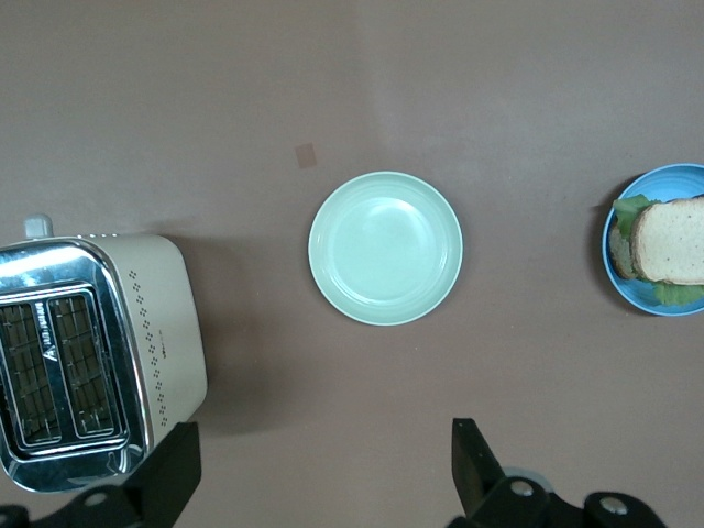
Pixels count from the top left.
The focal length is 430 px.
how far is the hand from the mint-green plate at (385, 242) at the finger tips
I estimate 41.6 centimetres.
How far must the end effector move forward until its tips are level with the toaster?
23.9 centimetres or so.
Which way to the toaster from the tool tip, left or right?
It's left for the toaster.
